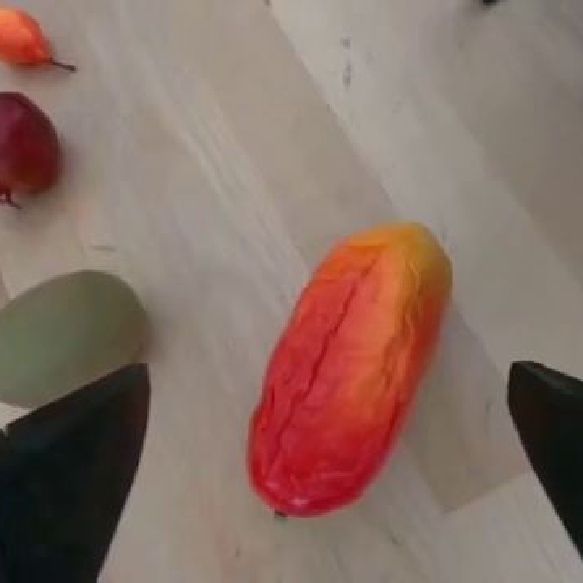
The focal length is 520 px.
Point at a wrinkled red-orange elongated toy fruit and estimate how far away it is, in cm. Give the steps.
Pixel: (357, 342)
Edge pixels: (284, 514), (408, 222)
Apparent span = √((408 − 284)² + (514 − 222)²) = 317 px
Physical span ≈ 11.2 cm
Distance = focal length × physical span ÷ apparent span = 520 × 11.2 ÷ 317 = 18.4 cm
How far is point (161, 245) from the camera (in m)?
0.253
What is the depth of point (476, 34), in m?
0.248
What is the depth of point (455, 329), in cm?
21.9
